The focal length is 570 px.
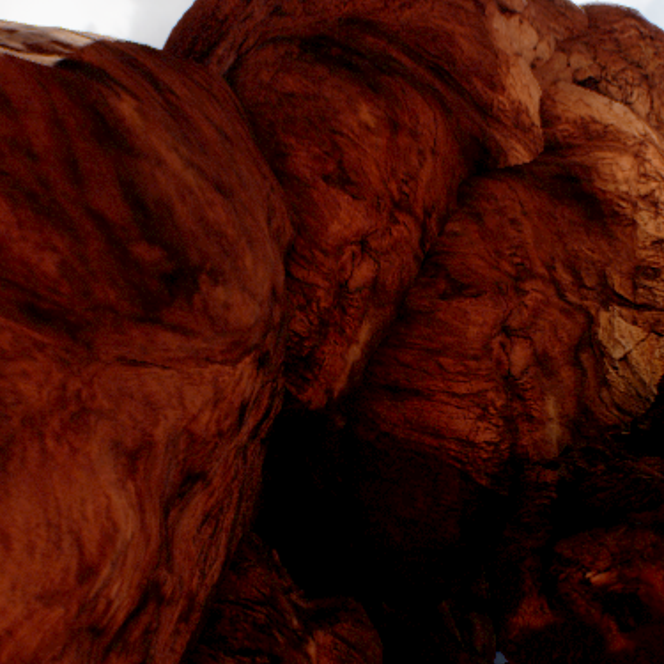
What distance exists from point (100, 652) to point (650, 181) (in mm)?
20034

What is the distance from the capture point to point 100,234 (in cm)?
950

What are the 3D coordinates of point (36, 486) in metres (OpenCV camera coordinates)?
(-3.77, 2.02, 7.44)

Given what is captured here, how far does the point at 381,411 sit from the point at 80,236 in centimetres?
975

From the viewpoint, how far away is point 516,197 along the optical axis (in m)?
17.2

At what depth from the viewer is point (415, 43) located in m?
18.3

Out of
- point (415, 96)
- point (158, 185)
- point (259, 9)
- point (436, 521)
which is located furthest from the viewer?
point (259, 9)

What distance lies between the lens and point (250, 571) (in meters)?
13.7

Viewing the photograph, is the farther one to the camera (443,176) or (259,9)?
(259,9)

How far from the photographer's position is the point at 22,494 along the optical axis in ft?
23.8

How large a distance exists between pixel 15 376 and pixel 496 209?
1354cm

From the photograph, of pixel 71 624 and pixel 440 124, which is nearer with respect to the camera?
pixel 71 624

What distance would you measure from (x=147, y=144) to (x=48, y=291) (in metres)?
3.34

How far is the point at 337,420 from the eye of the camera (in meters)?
17.3

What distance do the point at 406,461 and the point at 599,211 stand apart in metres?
9.98

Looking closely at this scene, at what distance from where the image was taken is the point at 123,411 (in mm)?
9051

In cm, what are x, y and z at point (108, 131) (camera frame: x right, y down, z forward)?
(-353, -312, 1008)

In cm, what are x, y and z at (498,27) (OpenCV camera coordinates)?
(564, -993, 2008)

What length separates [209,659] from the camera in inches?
465

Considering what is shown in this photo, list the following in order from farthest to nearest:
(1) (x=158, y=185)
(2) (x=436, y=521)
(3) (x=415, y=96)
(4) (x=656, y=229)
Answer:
(4) (x=656, y=229), (3) (x=415, y=96), (2) (x=436, y=521), (1) (x=158, y=185)

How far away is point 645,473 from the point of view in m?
11.2

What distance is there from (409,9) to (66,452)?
1683 cm

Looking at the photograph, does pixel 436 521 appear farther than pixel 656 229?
No
